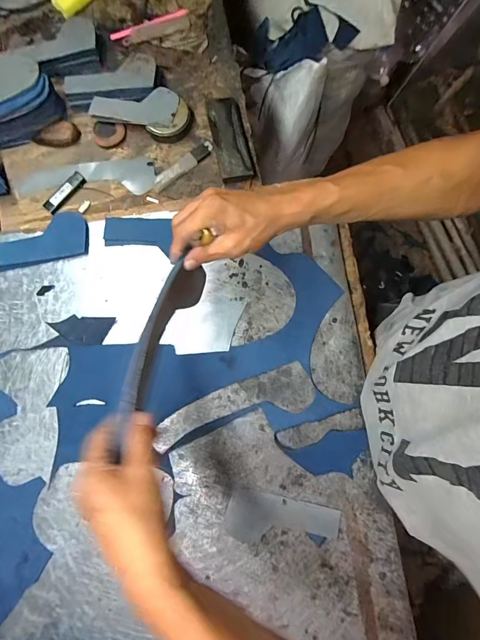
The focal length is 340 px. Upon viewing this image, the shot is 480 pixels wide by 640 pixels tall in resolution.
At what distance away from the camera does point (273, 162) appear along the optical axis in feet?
3.277

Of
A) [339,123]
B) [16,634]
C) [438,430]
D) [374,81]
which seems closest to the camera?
[438,430]

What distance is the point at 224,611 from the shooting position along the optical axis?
0.248 m

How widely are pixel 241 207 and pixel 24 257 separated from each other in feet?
1.170

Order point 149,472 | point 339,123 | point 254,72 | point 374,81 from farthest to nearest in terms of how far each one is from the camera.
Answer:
point 374,81, point 339,123, point 254,72, point 149,472

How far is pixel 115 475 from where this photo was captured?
10.61 inches

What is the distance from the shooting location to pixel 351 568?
44.2 centimetres

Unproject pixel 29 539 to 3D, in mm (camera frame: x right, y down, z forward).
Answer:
(-275, 287, 436)

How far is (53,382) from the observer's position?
1.571 ft

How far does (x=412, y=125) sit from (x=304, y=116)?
1.033 meters

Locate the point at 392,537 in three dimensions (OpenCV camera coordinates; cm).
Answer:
(19.6, 28.2, 45.1)

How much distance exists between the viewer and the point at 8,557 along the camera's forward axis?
42.4 centimetres

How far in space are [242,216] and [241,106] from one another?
0.360 m

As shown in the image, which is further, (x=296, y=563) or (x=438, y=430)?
(x=296, y=563)

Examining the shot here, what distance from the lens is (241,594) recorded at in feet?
1.433

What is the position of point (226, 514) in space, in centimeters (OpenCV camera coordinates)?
(-1.8, 25.9, 45.3)

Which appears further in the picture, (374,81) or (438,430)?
(374,81)

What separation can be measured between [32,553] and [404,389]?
0.500m

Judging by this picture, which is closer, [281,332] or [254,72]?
[281,332]

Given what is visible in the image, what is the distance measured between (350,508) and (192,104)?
67.2 centimetres

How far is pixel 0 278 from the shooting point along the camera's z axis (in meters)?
0.506

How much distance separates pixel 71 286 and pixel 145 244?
0.128m

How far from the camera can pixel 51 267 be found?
1.676 ft
